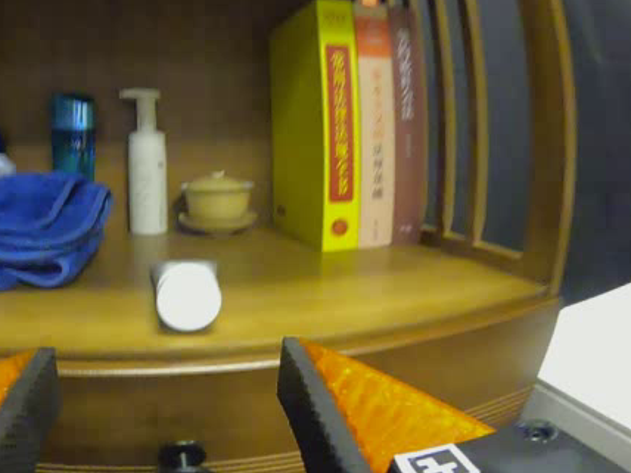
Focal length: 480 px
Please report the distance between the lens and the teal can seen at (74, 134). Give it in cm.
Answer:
48.4cm
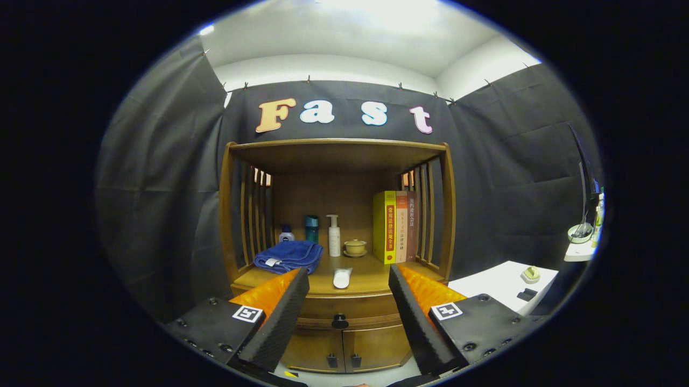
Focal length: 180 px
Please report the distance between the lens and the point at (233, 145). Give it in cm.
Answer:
37.1cm
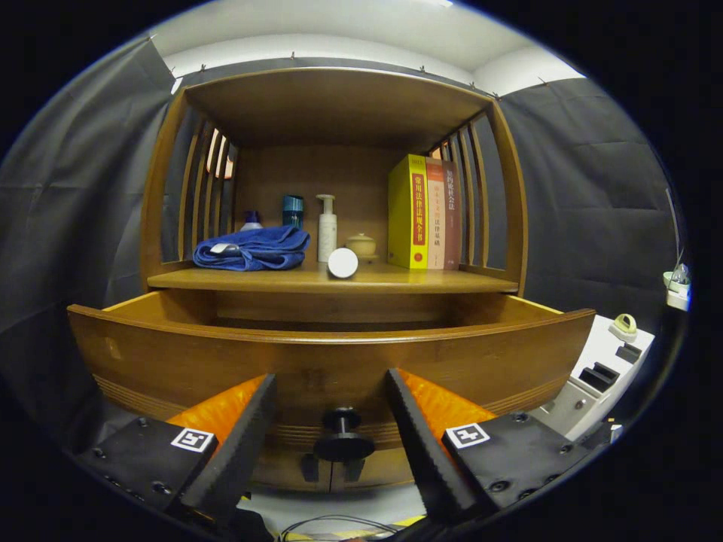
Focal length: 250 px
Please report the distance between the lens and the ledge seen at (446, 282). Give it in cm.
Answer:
32.9cm
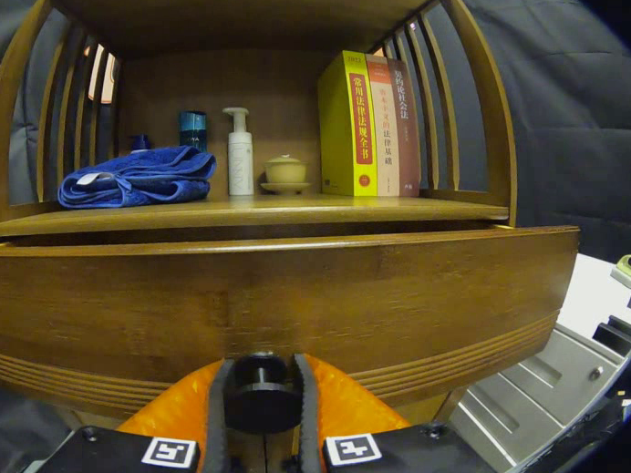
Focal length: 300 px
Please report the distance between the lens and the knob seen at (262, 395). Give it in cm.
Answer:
10.1cm
